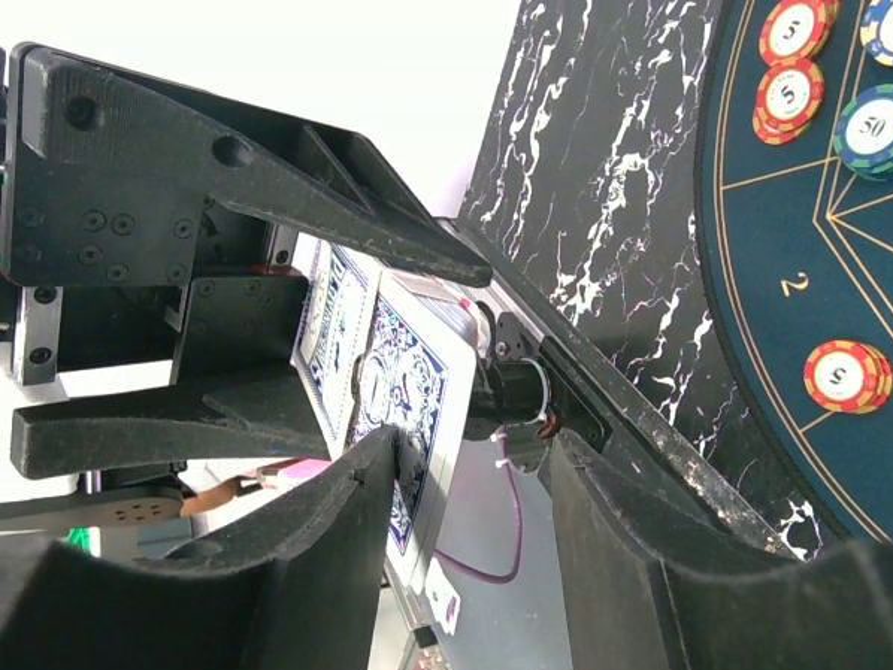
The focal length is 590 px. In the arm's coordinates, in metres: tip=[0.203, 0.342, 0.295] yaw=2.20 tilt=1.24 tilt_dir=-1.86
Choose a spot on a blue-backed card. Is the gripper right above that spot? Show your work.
Blue-backed card: pixel (405, 403)
Where the gripper would land: (472, 441)
Error right in the image ≈ -0.005 m
Error up in the image ≈ 0.010 m
Image right, in the arm's axes = (cos(yaw), sin(yaw)) = (cos(2.20), sin(2.20)) = (-0.589, 0.808)
Image up, in the arm's axes = (-sin(yaw), cos(yaw)) = (-0.808, -0.589)
Move = error right · image right + error up · image up = -0.005 · (-0.589, 0.808) + 0.010 · (-0.808, -0.589) = (-0.005, -0.010) m
Target = tip + move = (0.203, 0.342) + (-0.005, -0.010) = (0.198, 0.332) m
Distance to move = √((-0.005)² + (-0.010)²) = 0.011 m
Lined up (within 0.02 m)? 0.011 < 0.02, so yes
